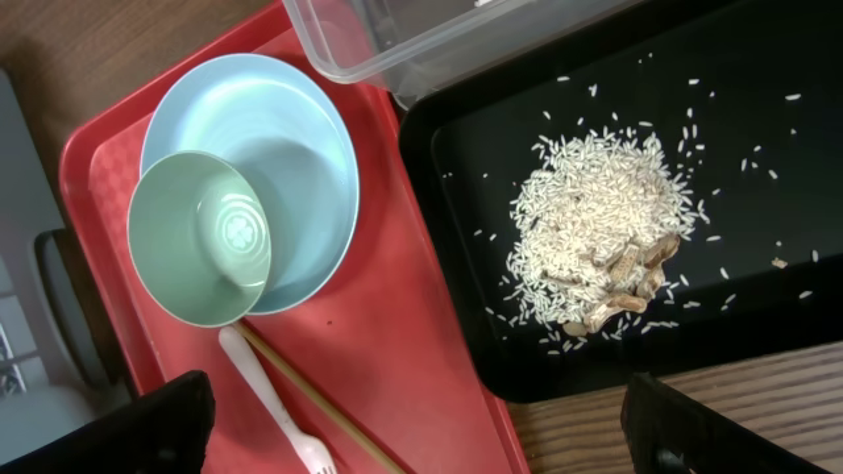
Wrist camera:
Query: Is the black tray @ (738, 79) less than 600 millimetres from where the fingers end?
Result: yes
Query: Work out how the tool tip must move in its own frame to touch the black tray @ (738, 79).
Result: 174 millimetres to the right, 53 millimetres up, 175 millimetres forward
